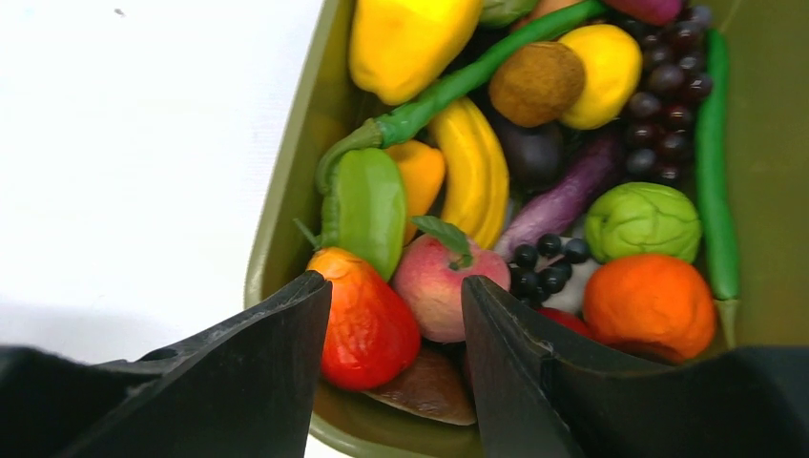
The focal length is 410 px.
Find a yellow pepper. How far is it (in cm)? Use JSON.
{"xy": [405, 42], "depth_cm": 23.0}
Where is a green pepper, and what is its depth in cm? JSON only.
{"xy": [367, 206], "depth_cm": 23.7}
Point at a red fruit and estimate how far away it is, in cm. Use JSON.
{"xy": [367, 323], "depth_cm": 20.4}
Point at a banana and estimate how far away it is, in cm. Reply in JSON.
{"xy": [473, 168], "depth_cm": 28.3}
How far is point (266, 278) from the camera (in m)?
0.193
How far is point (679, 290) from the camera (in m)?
0.234
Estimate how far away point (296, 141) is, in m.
0.202
